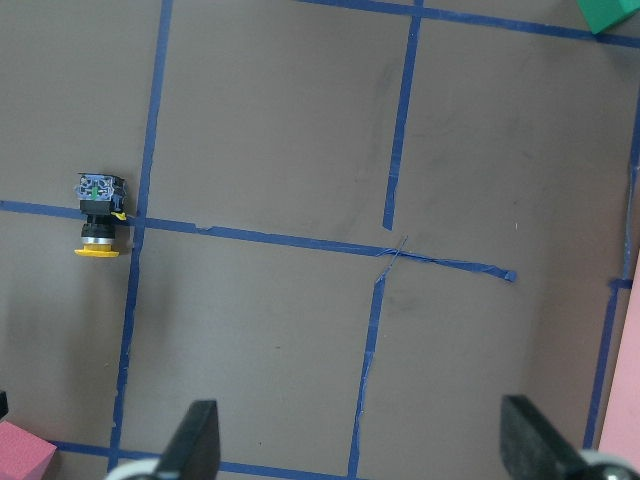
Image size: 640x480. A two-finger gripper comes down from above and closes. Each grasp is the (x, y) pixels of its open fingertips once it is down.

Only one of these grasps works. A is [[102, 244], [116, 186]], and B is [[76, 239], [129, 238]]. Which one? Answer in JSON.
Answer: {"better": "B", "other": "too_narrow"}

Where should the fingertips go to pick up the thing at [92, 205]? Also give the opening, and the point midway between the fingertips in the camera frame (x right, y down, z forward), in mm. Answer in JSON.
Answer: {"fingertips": [[79, 215], [139, 215]], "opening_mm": 58, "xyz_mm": [-205, -25, 450]}

